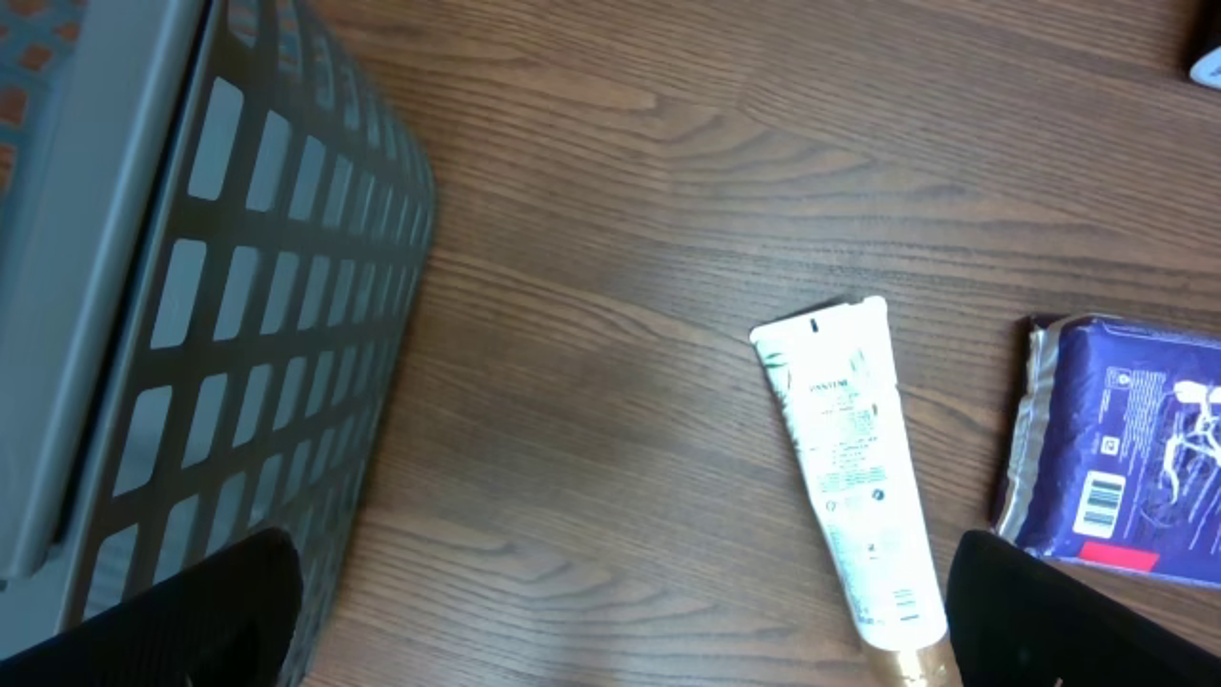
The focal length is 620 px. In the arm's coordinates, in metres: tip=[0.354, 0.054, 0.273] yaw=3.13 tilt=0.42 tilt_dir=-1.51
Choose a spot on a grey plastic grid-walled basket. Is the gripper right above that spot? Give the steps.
Grey plastic grid-walled basket: pixel (248, 344)
Spot straight below the gripper: (625, 382)
Error right in the picture ≈ -0.108 m
Error up in the picture ≈ 0.029 m
Picture right, in the arm's axes = (cos(yaw), sin(yaw)) = (cos(3.13), sin(3.13)) = (-1.000, 0.012)
Picture up, in the arm's axes = (-sin(yaw), cos(yaw)) = (-0.012, -1.000)
Move = error right * picture right + error up * picture up = -0.108 * (-1.000, 0.012) + 0.029 * (-0.012, -1.000) = (0.108, -0.030) m
Target = tip + move = (0.354, 0.054) + (0.108, -0.030) = (0.462, 0.024) m
Length of the move = sqrt(0.108^2 + (-0.030)^2) = 0.112 m
Lined up (within 0.02 m)? 0.112 >= 0.02, so no
